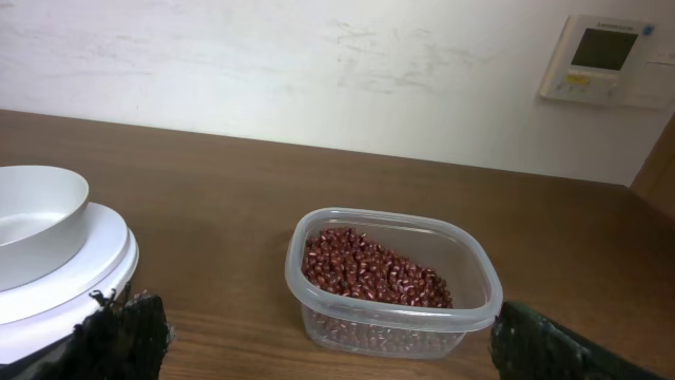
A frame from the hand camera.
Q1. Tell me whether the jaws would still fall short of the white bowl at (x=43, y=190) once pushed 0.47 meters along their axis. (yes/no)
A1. no

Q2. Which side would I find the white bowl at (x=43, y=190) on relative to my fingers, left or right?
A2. left

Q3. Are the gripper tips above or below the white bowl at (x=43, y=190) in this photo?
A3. below

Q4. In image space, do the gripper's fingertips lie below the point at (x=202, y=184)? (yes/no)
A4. yes

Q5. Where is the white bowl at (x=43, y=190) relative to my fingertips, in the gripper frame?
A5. left: 0.263 meters, then down: 0.056 meters, then forward: 0.203 meters

